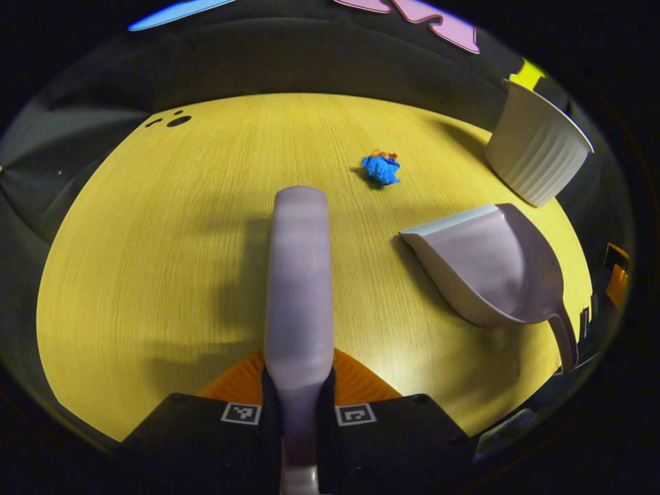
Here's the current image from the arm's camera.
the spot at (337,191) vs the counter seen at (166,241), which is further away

spot at (337,191)

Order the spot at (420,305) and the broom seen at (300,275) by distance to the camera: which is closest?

broom seen at (300,275)

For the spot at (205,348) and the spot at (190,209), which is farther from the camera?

spot at (190,209)

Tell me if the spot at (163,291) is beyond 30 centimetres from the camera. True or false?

False

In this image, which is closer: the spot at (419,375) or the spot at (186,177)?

spot at (419,375)

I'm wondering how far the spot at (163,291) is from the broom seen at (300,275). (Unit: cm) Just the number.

12

